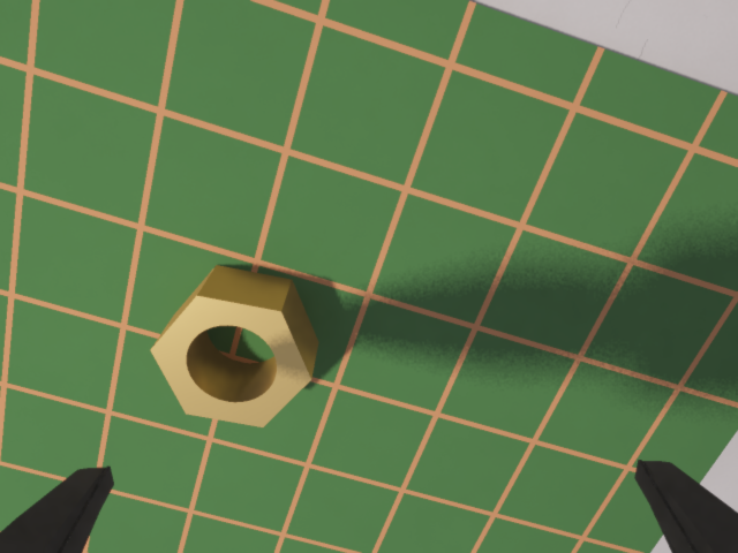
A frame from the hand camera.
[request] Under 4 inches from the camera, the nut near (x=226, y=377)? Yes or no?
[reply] no
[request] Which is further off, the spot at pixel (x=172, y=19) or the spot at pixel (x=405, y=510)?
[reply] the spot at pixel (x=405, y=510)
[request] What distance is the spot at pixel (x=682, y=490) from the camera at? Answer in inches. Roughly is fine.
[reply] ~4 inches
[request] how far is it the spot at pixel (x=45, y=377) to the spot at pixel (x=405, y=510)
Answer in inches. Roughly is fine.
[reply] ~5 inches
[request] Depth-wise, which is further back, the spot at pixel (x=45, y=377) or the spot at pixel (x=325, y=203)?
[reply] the spot at pixel (x=45, y=377)
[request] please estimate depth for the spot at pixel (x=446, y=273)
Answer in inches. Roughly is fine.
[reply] ~7 inches
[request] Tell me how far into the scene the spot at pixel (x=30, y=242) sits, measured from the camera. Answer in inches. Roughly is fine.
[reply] ~7 inches
